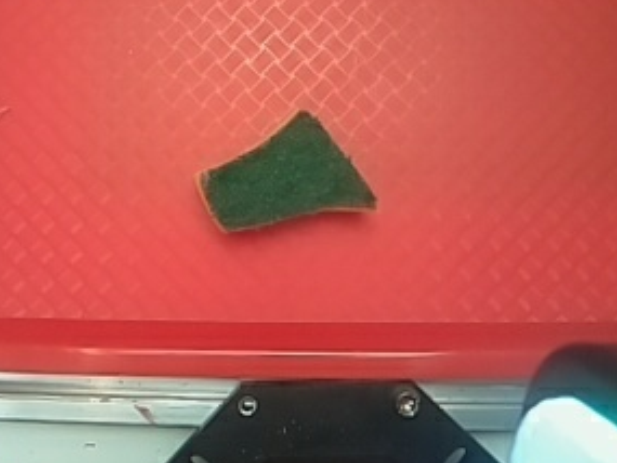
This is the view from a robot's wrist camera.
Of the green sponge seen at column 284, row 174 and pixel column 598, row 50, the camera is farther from pixel column 598, row 50.
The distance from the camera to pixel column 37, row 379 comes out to 29 cm.
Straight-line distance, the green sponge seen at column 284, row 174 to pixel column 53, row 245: 10 cm.
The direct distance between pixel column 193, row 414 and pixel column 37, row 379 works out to 7 cm.
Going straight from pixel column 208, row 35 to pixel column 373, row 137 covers 8 cm.
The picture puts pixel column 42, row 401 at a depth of 29 cm.
